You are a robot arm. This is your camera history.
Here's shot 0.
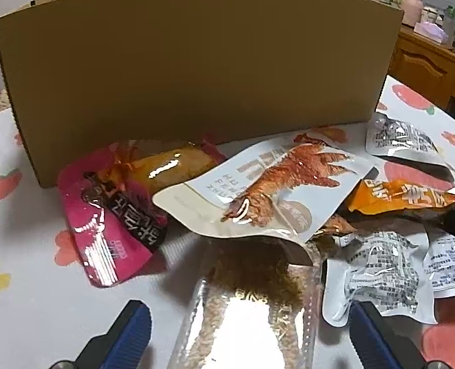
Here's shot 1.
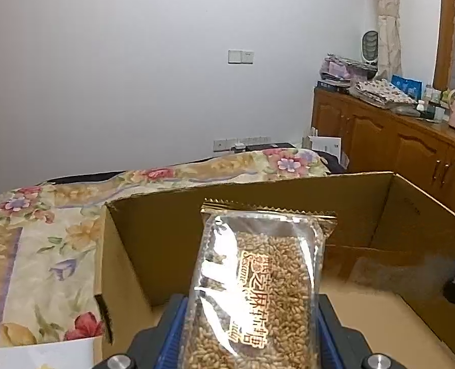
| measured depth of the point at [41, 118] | 165 cm |
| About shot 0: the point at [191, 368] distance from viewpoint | 10 cm |
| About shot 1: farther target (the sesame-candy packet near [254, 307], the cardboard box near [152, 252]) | The cardboard box |
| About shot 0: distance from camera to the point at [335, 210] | 16 cm |
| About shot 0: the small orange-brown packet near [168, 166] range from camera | 16 cm |
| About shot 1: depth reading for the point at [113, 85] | 173 cm |
